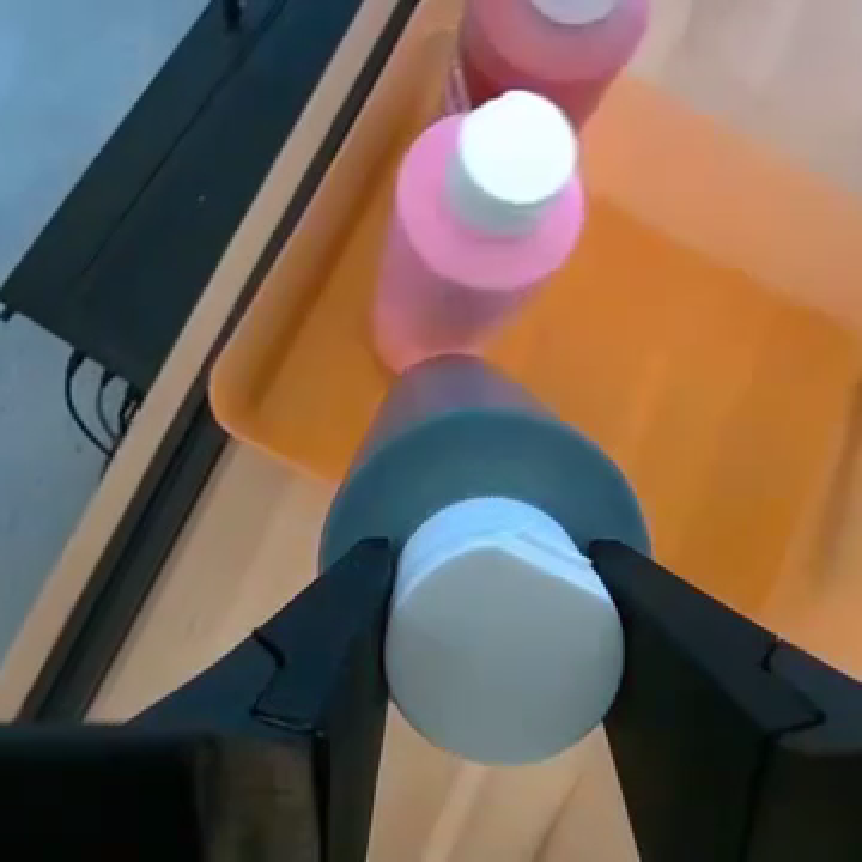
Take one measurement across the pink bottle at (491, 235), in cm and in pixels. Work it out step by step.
Real size ≈ 4.7 cm
Endpoints: (393, 218), (572, 250)
Apparent size = √((572 − 393)² + (250 − 218)²) = 182 px
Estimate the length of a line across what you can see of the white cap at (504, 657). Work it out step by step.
Real size ≈ 3.1 cm
Endpoints: (504, 499), (504, 762)
Apparent size = 762 − 499 = 263 px
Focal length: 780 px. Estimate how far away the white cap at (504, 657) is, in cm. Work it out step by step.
Depth = focal length × real size / apparent size = 780 × 3.1 / 263 = 9.2 cm
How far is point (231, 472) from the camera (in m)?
0.318
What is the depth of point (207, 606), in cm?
31.1
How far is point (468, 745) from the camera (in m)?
0.089
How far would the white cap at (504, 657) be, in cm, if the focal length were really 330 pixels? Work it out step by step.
Depth = focal length × real size / apparent size = 330 × 3.1 / 263 = 3.9 cm
